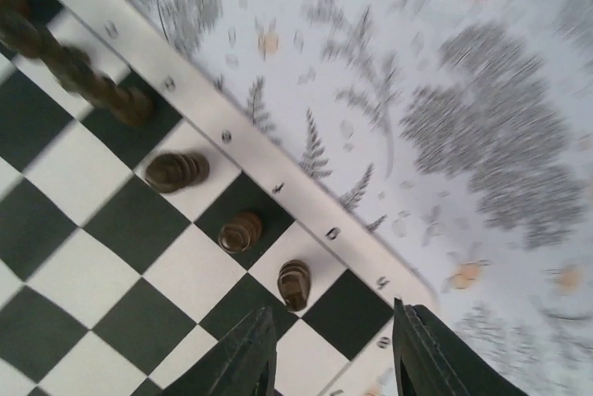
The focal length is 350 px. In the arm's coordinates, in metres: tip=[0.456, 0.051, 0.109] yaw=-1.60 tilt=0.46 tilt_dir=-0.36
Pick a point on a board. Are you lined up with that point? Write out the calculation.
Board: at (119, 292)
Spot straight below the gripper: (316, 265)
Gap right in the picture ~ -0.100 m
Gap up in the picture ~ -0.011 m
Picture right, in the arm's axes = (cos(yaw), sin(yaw)) = (cos(-1.60), sin(-1.60)) = (-0.029, -1.000)
Picture up, in the arm's axes = (-sin(yaw), cos(yaw)) = (1.000, -0.029)
Move = gap right * picture right + gap up * picture up = -0.100 * (-0.029, -1.000) + (-0.011) * (1.000, -0.029) = (-0.008, 0.100) m
New position = tip + move = (0.456, 0.051) + (-0.008, 0.100) = (0.448, 0.151) m
Length of the move = sqrt((-0.008)**2 + 0.100**2) = 0.100 m
Lined up (within 0.02 m)? 0.100 >= 0.02, so no
